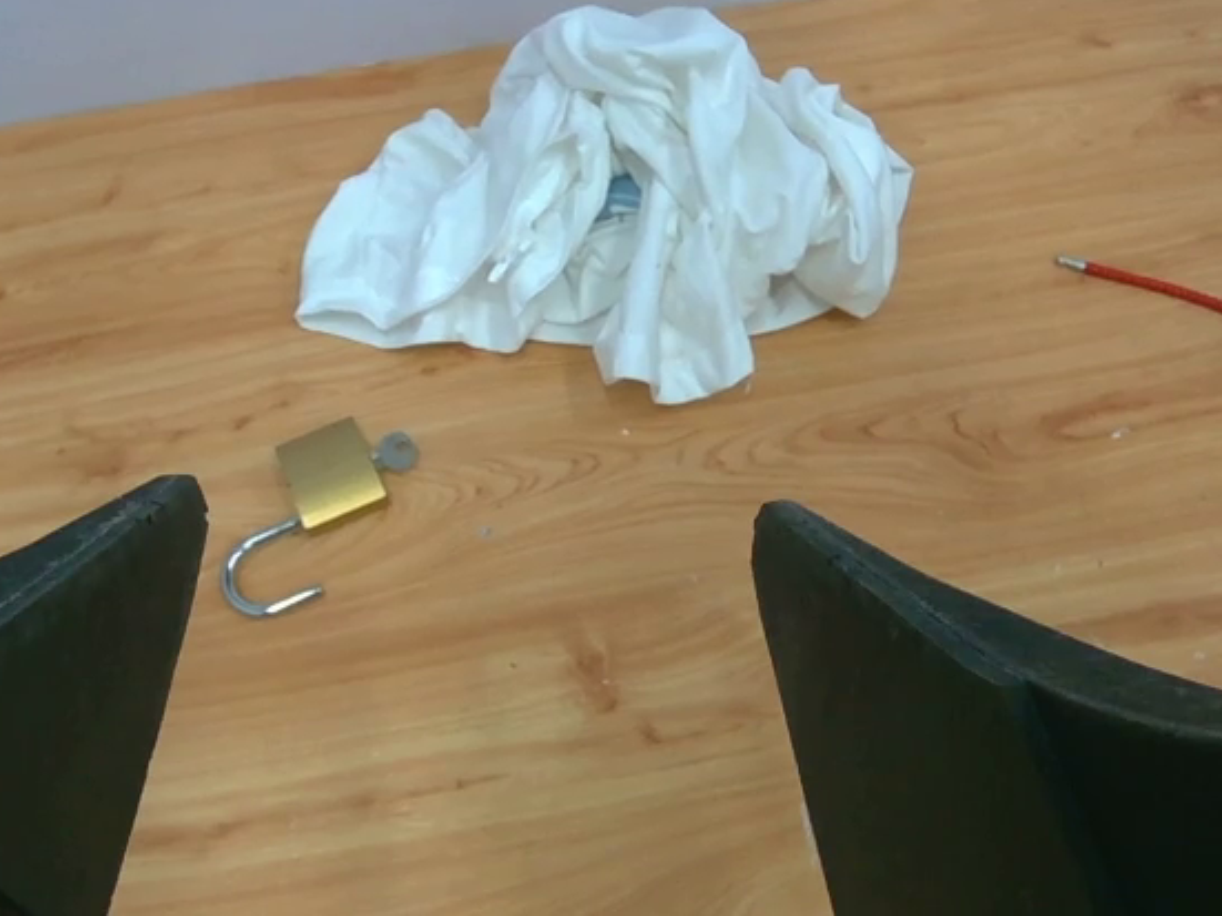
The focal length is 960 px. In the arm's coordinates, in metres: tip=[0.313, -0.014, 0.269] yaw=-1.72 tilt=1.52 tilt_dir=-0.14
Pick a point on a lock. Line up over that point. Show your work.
Lock: pixel (329, 460)
Spot straight below the gripper: (556, 862)
Error right in the picture ≈ -0.099 m
Error up in the picture ≈ 0.166 m
Picture right, in the arm's axes = (cos(yaw), sin(yaw)) = (cos(-1.72), sin(-1.72)) = (-0.149, -0.989)
Picture up, in the arm's axes = (-sin(yaw), cos(yaw)) = (0.989, -0.149)
Move = error right * picture right + error up * picture up = -0.099 * (-0.149, -0.989) + 0.166 * (0.989, -0.149) = (0.179, 0.073) m
New position = tip + move = (0.313, -0.014) + (0.179, 0.073) = (0.492, 0.059) m
Length of the move = sqrt(0.179^2 + 0.073^2) = 0.193 m
Already lined up (within 0.02 m)? 0.193 >= 0.02, so no
